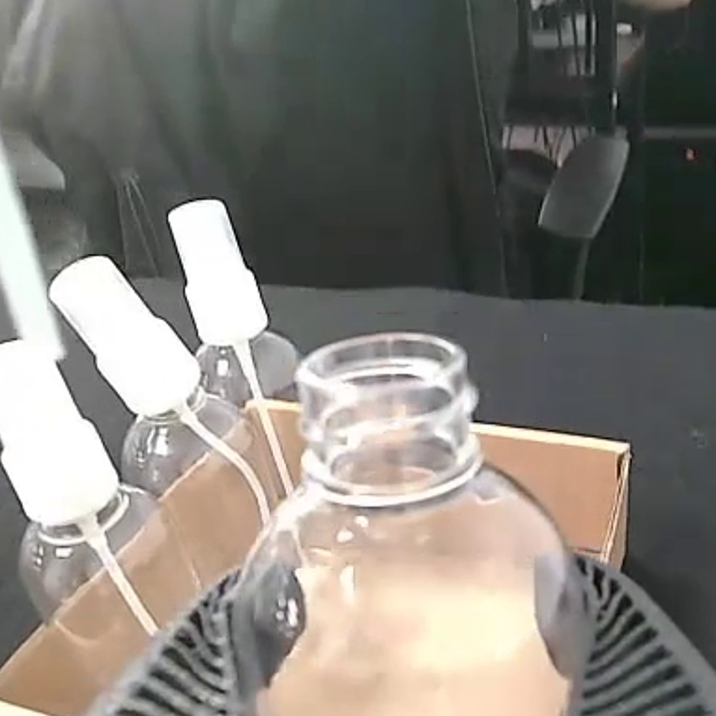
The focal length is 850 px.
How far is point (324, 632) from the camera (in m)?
0.10
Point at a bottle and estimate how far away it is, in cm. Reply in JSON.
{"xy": [410, 619], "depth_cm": 10.3}
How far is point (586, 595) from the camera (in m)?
0.11
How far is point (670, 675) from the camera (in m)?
0.10
